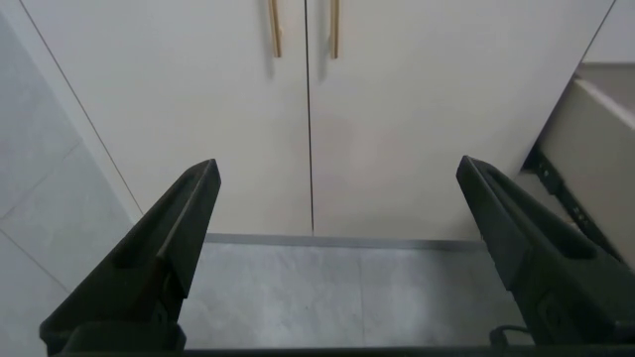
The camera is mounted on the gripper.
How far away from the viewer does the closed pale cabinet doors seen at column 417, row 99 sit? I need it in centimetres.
44.8
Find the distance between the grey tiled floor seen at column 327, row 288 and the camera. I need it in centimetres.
73.2
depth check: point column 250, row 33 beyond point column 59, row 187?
no
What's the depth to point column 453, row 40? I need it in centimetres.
39.6
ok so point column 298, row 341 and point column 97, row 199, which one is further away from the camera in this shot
point column 298, row 341
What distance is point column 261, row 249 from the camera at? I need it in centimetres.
78.4
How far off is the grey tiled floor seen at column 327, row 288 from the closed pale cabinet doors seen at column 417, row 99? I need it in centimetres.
46.8
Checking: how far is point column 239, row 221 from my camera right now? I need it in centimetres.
63.6
